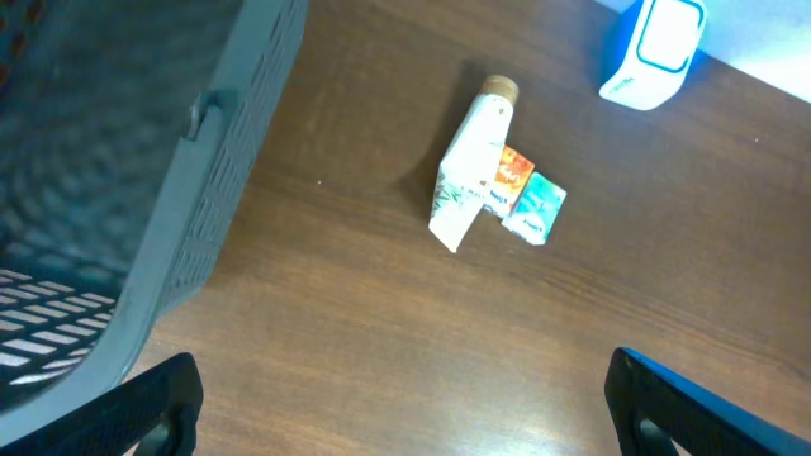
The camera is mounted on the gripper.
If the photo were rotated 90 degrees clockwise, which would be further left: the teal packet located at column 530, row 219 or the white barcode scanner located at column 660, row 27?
the teal packet
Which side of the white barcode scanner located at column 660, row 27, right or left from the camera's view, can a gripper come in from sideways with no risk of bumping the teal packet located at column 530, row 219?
right
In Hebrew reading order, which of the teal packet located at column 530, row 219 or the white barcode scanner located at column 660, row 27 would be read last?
the teal packet
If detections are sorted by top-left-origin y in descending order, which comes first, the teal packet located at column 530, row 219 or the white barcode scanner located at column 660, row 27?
the teal packet
